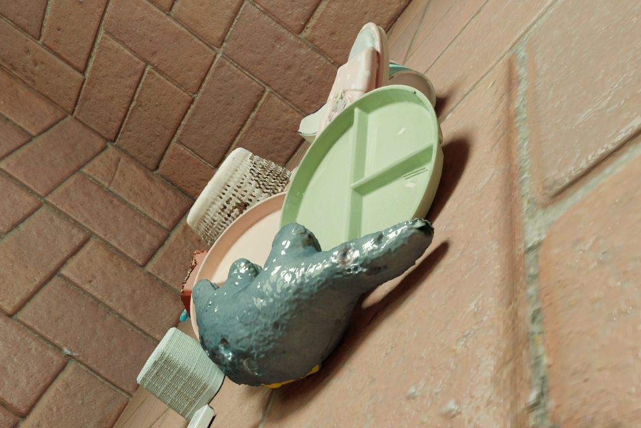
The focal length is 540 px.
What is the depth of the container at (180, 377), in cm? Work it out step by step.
Edges: (148, 357), (214, 416)
True size: about 14.0 cm
Size in the image = sqrt((214 - 148)^2 + (416 - 357)^2) = 89 px
Distance from the camera = focal length * true size / size in the image = 540 * 14.0 / 89 = 84.9 cm
